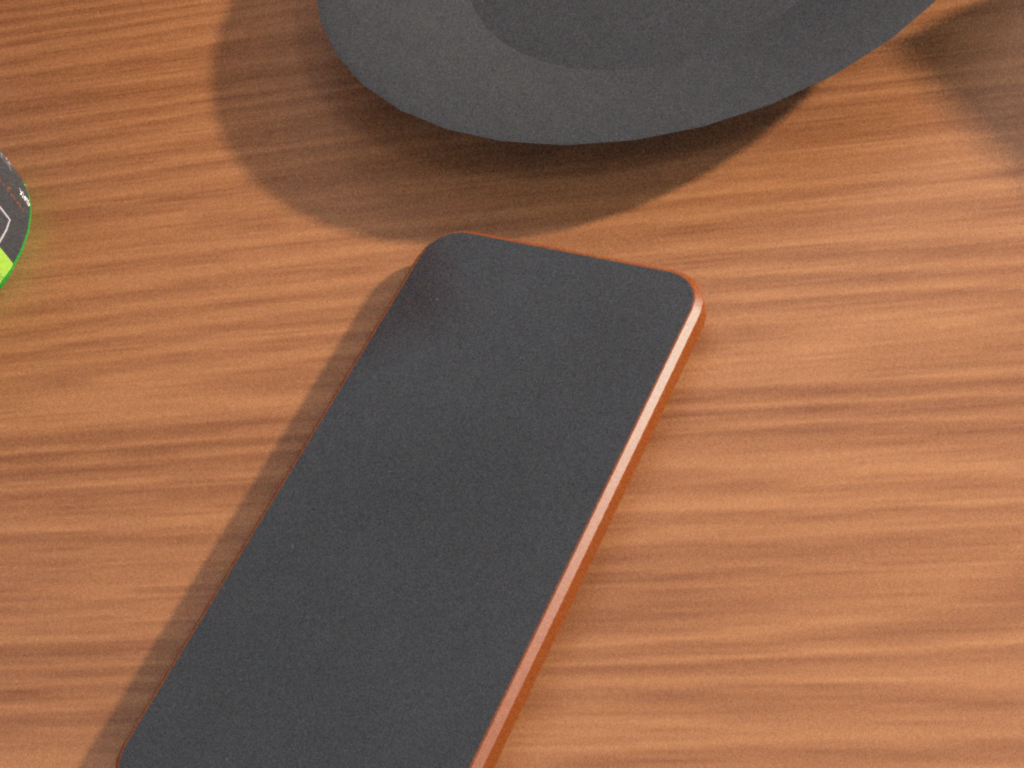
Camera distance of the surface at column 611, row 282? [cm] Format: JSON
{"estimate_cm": 35.6}

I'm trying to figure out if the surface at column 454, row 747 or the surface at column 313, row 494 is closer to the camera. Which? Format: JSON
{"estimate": "surface at column 454, row 747"}

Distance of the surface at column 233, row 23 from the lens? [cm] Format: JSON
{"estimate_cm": 47.1}

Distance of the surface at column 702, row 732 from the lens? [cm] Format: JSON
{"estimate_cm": 29.2}

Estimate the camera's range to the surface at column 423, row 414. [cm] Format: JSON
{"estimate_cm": 34.7}

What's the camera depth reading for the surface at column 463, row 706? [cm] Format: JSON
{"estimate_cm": 30.0}

